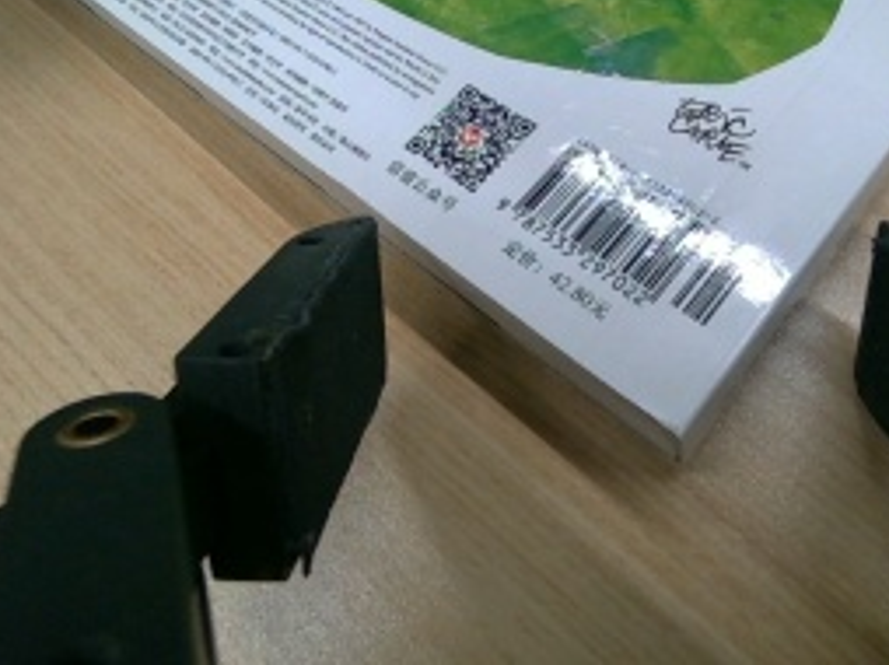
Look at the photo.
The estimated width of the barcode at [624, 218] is 0.5 inches.
